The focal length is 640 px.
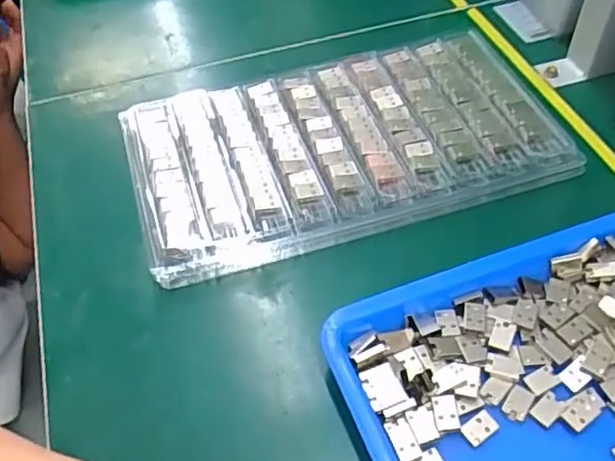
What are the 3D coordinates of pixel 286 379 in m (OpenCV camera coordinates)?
(-0.012, 0.083, 0.356)

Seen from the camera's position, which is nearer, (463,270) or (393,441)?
(393,441)

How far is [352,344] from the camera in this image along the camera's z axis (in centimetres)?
35.1

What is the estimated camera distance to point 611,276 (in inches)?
14.62

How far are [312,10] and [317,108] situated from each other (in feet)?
0.574

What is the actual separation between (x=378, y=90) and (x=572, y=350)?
0.770ft

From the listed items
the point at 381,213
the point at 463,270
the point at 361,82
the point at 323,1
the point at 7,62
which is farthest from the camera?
the point at 7,62

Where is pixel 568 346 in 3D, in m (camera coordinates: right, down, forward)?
(0.143, 0.064, 0.350)

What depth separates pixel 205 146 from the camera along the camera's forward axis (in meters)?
0.457

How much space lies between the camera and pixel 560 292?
0.371 meters

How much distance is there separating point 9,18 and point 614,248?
0.724m

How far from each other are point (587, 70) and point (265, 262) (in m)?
0.303

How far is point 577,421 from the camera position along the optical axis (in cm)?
32.1

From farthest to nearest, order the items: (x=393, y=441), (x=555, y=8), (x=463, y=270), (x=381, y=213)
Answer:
(x=555, y=8), (x=381, y=213), (x=463, y=270), (x=393, y=441)

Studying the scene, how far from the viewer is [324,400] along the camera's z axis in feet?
1.148

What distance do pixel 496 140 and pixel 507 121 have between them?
0.068 feet

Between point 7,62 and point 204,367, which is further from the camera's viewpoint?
point 7,62

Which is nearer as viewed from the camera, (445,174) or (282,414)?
(282,414)

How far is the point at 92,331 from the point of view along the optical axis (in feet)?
1.254

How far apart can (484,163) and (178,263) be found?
21.5 centimetres

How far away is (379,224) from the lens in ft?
1.352

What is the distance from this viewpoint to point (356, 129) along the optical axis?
0.455 m

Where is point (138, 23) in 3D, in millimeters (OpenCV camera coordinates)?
(-162, -198, 612)
